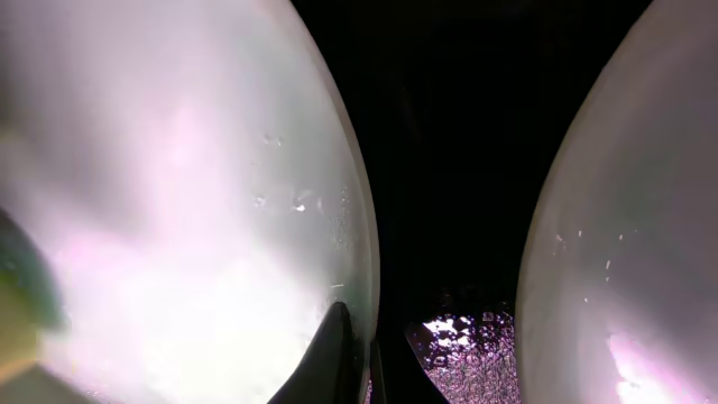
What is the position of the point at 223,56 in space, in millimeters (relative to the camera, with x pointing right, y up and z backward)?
(-32, 35, -89)

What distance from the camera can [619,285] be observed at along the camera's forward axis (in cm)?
8.2

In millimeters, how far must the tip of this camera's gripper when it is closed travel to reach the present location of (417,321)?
18

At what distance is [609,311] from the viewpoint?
0.084 meters

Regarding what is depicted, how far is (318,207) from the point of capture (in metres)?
0.094

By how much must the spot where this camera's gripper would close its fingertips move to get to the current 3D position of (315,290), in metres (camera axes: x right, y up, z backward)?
(-0.011, 0.010, -0.008)

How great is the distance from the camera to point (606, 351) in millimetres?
86

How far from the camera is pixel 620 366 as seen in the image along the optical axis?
0.283ft

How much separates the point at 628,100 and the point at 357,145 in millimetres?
57

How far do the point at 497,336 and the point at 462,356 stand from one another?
1.2 cm

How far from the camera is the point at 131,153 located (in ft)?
0.337

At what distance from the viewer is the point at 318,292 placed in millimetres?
103

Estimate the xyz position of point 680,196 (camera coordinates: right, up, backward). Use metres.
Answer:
(0.067, 0.001, -0.074)

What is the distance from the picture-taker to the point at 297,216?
3.79 inches

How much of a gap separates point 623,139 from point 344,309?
0.234ft

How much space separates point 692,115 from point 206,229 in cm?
11.7

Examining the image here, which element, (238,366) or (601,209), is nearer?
(601,209)

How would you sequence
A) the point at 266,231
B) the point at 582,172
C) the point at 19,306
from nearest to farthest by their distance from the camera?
the point at 582,172 → the point at 266,231 → the point at 19,306

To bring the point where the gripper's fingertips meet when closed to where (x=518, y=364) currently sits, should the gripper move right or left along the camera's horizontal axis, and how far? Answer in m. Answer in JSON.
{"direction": "right", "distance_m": 0.044}

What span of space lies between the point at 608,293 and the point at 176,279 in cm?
12.0

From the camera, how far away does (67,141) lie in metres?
0.107

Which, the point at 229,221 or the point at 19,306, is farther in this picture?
the point at 19,306

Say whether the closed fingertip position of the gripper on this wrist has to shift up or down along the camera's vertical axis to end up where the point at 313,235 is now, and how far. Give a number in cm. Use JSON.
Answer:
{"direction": "up", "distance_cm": 2.6}

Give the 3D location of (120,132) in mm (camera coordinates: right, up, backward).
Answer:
(-66, 19, -101)

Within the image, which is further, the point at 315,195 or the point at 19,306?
the point at 19,306

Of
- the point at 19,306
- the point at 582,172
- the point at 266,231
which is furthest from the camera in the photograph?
the point at 19,306

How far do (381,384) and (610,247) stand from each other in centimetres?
5.9
